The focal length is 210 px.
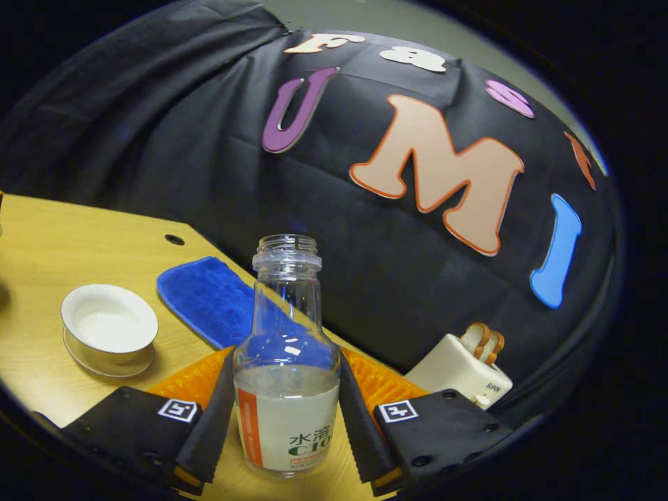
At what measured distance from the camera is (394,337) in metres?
0.418

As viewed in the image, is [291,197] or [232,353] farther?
[291,197]

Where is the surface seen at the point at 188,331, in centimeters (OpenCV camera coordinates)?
(-19.2, 12.4, 21.4)

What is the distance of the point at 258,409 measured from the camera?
0.072 metres

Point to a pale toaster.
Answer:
(458, 371)

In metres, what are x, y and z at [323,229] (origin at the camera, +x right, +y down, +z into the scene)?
(-0.022, -0.052, 0.455)

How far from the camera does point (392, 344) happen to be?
1.374ft

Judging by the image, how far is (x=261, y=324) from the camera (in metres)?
0.104

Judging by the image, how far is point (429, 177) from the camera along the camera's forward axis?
38.9 cm

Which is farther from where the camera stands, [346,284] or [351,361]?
[346,284]

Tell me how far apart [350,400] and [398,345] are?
1.291 ft

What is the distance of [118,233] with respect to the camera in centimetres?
24.8

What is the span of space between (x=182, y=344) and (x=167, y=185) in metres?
0.590

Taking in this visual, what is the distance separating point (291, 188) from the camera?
18.43 inches

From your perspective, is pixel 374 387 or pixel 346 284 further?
pixel 346 284

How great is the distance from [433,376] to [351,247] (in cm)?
33.7

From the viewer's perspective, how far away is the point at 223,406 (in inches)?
2.45

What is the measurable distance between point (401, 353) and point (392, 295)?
0.539ft
